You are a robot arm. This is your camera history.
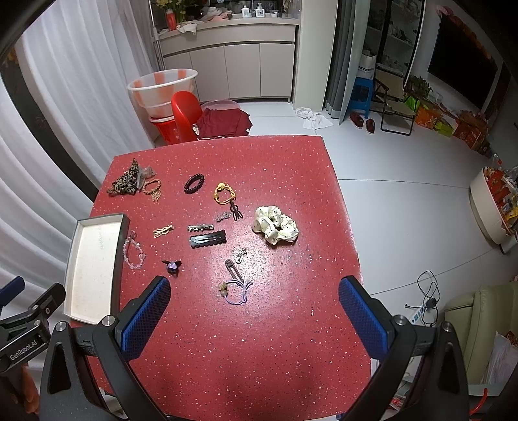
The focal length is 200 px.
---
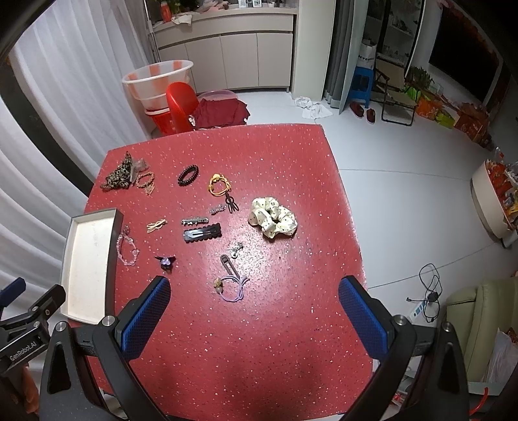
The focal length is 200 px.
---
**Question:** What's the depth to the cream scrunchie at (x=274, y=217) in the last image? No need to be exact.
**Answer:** 40 centimeters

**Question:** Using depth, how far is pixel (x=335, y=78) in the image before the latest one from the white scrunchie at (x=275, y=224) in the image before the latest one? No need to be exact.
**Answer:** 156 centimeters

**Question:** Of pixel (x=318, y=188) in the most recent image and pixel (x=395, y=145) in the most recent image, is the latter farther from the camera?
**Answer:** yes

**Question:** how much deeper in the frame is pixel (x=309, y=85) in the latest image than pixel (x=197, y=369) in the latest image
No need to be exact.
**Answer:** 110 centimeters

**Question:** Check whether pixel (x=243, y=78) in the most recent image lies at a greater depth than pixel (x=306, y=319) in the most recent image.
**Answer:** yes

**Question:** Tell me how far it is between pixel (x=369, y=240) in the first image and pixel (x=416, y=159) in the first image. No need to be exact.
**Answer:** 116 centimeters

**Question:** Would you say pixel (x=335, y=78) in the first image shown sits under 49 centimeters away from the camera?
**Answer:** no

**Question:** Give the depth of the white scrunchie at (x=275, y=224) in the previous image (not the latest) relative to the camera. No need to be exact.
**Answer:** 42 centimeters

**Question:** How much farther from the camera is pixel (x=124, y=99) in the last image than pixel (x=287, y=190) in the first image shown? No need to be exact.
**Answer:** 33 centimeters

